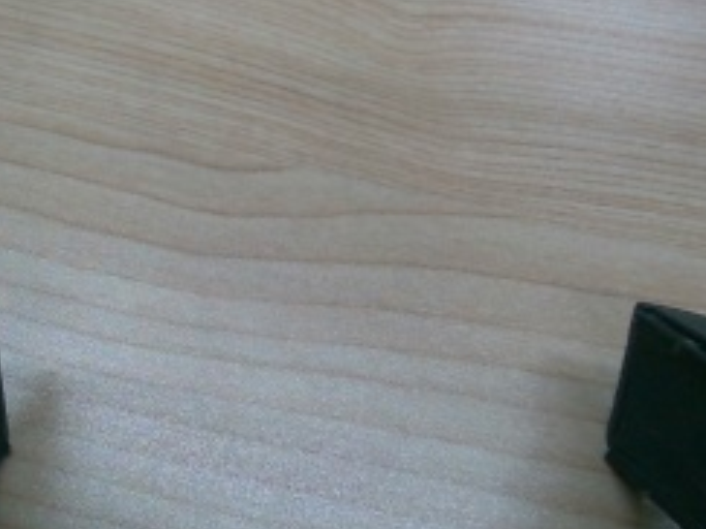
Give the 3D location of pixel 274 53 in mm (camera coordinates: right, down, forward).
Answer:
(-17, -45, 134)

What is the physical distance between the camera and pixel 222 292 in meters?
0.106

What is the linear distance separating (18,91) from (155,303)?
0.058 m

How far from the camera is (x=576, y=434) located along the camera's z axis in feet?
0.337

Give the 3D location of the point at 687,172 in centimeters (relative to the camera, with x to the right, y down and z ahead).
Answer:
(6.2, -1.7, 13.2)

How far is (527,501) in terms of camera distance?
9.7 cm

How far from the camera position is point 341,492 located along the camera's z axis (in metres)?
0.093

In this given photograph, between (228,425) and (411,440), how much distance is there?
0.028 meters

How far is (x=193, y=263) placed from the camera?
10.8 centimetres

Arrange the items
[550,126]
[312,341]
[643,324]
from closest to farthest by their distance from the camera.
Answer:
[643,324], [312,341], [550,126]

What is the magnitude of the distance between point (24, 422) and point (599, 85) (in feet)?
0.420

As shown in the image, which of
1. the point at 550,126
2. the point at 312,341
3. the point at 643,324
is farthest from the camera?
the point at 550,126

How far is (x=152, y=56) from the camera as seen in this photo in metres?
0.130

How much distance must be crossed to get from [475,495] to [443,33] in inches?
3.80

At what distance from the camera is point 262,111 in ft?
0.414

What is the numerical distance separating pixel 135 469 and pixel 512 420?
0.059m

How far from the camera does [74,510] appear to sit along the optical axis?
8.6 cm

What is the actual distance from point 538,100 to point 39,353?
108mm

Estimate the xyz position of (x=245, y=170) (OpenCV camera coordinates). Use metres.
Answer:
(-0.021, -0.018, 0.119)

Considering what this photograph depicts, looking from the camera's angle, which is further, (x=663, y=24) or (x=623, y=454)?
(x=663, y=24)

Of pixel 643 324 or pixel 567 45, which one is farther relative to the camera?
pixel 567 45

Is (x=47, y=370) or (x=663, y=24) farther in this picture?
(x=663, y=24)

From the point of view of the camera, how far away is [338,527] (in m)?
0.091
